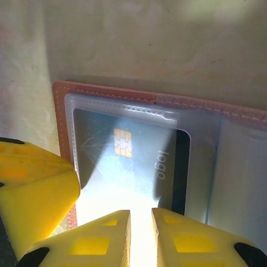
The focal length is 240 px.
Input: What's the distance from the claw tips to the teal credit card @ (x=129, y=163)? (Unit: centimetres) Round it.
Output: 2 centimeters.
